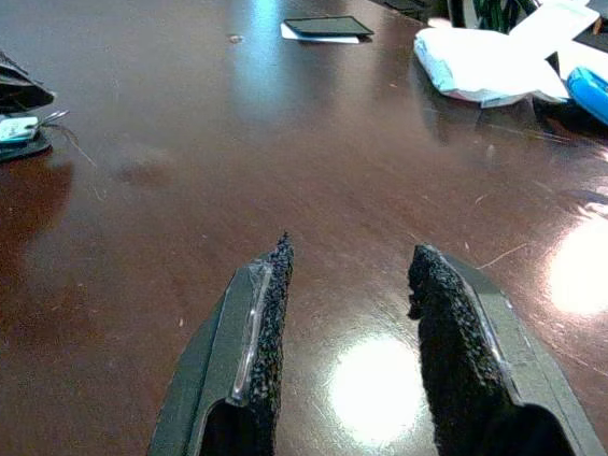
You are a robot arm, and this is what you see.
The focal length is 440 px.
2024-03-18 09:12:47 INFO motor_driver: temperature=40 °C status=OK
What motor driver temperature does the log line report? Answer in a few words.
40 °C
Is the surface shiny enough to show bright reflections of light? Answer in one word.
Yes
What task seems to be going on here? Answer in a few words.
Unclear; the open gripper holds nothing.
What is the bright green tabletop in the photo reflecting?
The tabletop is dark brown, not green; it reflects bright light.
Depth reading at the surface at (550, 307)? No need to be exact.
0.20 m
